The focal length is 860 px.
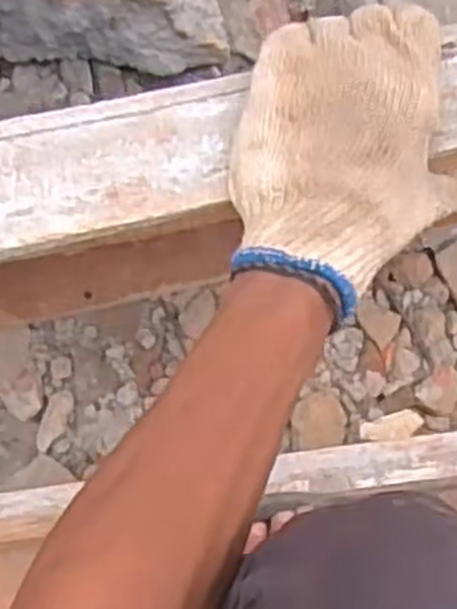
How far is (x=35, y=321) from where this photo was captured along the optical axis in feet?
2.415

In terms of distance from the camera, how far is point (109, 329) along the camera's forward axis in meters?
0.753

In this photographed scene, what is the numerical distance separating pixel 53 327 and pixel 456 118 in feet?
1.364

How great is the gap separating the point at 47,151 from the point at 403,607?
0.290 meters

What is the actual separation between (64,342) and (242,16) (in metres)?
0.337

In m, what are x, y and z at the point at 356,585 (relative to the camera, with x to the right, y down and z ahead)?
(0.036, 0.078, 0.234)

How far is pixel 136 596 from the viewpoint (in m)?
0.268

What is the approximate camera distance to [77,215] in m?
0.423

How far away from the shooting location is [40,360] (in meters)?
0.734

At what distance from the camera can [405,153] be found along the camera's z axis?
0.402 m

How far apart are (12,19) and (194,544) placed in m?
0.590

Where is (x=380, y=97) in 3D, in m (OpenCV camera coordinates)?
(0.070, -0.094, 0.396)

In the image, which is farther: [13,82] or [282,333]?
[13,82]

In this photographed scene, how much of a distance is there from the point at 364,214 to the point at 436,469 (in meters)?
0.319

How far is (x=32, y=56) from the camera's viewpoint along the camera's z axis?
2.617 feet

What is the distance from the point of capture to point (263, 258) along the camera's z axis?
0.388 m

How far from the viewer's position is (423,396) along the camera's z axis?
766 mm

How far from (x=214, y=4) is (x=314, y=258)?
1.585ft

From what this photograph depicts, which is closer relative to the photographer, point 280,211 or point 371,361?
point 280,211

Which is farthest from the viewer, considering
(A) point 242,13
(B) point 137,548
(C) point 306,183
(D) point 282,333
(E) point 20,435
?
(A) point 242,13

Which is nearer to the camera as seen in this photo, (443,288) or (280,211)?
(280,211)

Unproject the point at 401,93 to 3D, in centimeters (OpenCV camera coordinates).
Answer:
(8.0, -9.6, 39.6)

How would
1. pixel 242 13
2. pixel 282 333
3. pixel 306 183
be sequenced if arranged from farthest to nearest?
pixel 242 13 → pixel 306 183 → pixel 282 333
